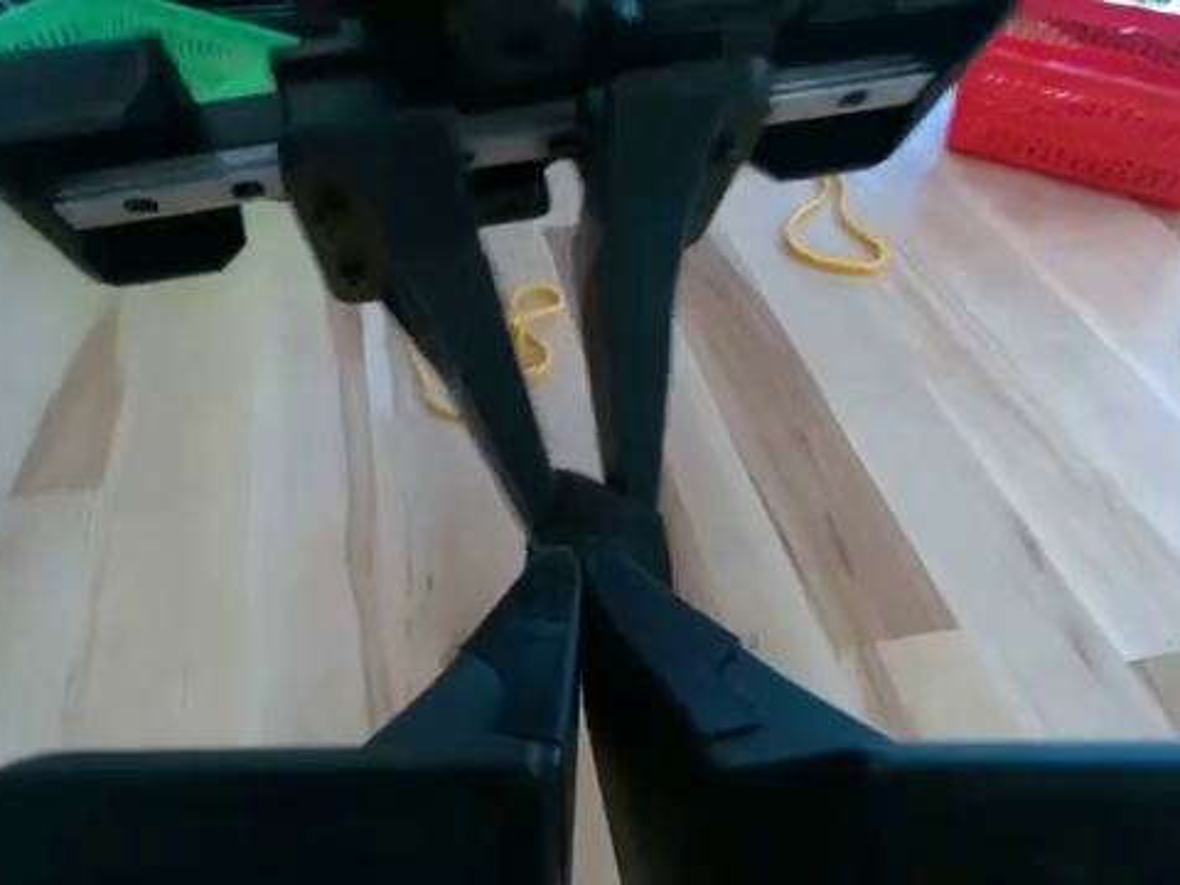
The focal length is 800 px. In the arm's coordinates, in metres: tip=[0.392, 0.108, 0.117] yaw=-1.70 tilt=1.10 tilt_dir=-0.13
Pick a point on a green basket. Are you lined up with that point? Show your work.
Green basket: pixel (217, 47)
Spot straight below the gripper: (553, 851)
Offset right in the picture: about -0.154 m
Offset up in the picture: about 0.346 m
Picture right, in the arm's axes = (cos(yaw), sin(yaw)) = (cos(-1.70), sin(-1.70)) = (-0.129, -0.992)
Picture up, in the arm's axes = (-sin(yaw), cos(yaw)) = (0.992, -0.129)
Move = offset right * picture right + offset up * picture up = -0.154 * (-0.129, -0.992) + 0.346 * (0.992, -0.129) = (0.363, 0.108) m
Target = tip + move = (0.392, 0.108) + (0.363, 0.108) = (0.755, 0.216) m
Length of the move = sqrt(0.363^2 + 0.108^2) = 0.379 m
Lined up (within 0.02 m)? 0.379 >= 0.02, so no
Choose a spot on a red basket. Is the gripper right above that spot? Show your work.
Red basket: pixel (1119, 97)
Spot straight below the gripper: (553, 851)
Offset right in the picture: about 0.282 m
Offset up in the picture: about 0.318 m
Picture right, in the arm's axes = (cos(yaw), sin(yaw)) = (cos(-1.70), sin(-1.70)) = (-0.129, -0.992)
Picture up, in the arm's axes = (-sin(yaw), cos(yaw)) = (0.992, -0.129)
Move = offset right * picture right + offset up * picture up = 0.282 * (-0.129, -0.992) + 0.318 * (0.992, -0.129) = (0.279, -0.321) m
Target = tip + move = (0.392, 0.108) + (0.279, -0.321) = (0.671, -0.213) m
Length of the move = sqrt(0.279^2 + (-0.321)^2) = 0.425 m
Lined up (within 0.02 m)? 0.425 >= 0.02, so no
